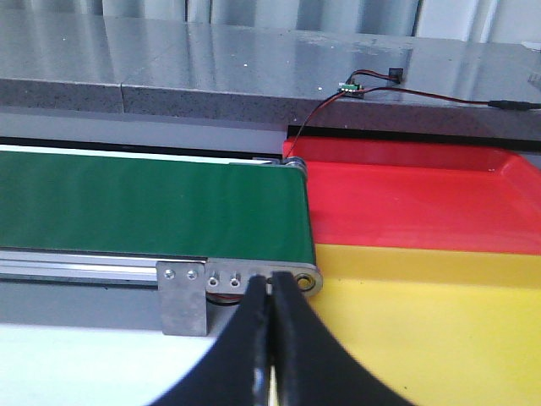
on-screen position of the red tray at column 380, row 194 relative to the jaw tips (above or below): above
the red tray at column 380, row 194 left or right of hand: right
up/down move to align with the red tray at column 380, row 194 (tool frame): 112 mm down
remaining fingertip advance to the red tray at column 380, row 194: 389 mm
